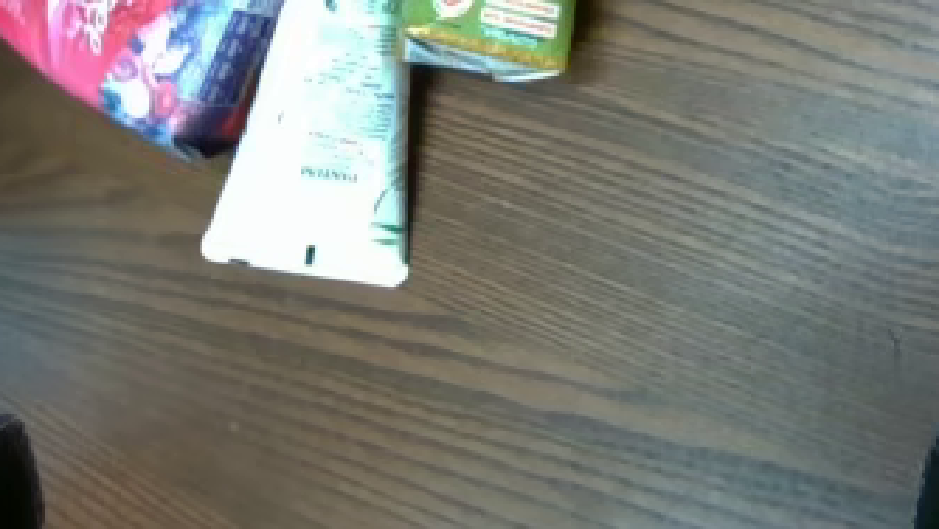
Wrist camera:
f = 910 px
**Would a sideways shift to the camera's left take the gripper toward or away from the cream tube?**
toward

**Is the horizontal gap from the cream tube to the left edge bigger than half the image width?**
no

